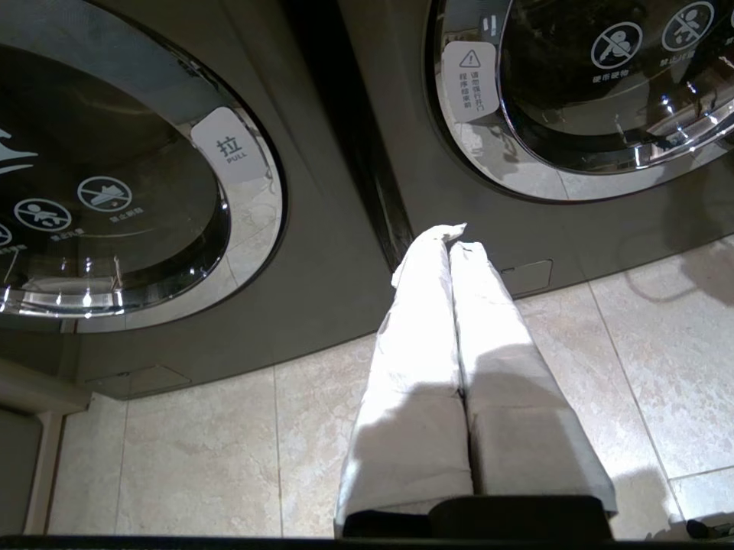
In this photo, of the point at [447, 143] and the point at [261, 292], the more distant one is the point at [261, 292].
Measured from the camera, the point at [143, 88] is 19 in away.
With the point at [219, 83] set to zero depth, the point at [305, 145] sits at 4 in.
